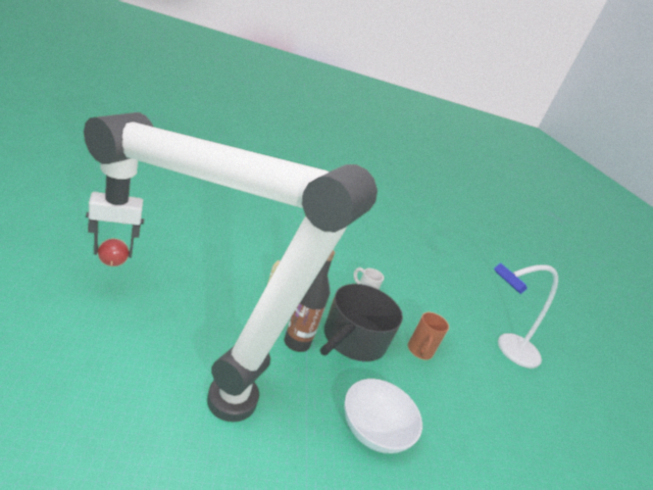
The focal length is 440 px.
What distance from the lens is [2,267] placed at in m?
1.12

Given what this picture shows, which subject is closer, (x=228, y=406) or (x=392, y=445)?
(x=228, y=406)

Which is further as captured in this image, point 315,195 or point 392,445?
point 392,445

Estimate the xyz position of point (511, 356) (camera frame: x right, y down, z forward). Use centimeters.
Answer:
(58.2, 35.1, 138.9)

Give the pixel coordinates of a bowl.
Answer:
(382, 415)

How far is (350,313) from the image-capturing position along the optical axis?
4.446 ft

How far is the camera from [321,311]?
3.641 feet

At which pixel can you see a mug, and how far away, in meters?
[427,336], 1.242 meters

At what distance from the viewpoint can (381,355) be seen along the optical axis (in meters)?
1.22

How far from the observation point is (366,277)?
141.0cm

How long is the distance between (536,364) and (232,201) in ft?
3.99

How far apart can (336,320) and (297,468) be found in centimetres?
39.3

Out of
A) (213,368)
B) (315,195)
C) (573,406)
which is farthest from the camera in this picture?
(573,406)

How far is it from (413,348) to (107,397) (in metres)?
0.80

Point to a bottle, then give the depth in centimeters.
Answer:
(309, 311), 109.2 centimeters

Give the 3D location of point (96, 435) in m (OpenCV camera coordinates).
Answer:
(-0.435, 0.360, 0.836)

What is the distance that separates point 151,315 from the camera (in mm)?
1124

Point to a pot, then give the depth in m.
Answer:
(364, 313), 1.355 m

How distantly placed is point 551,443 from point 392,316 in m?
0.52

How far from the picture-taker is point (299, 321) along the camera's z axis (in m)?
1.11

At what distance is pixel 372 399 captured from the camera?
3.538ft
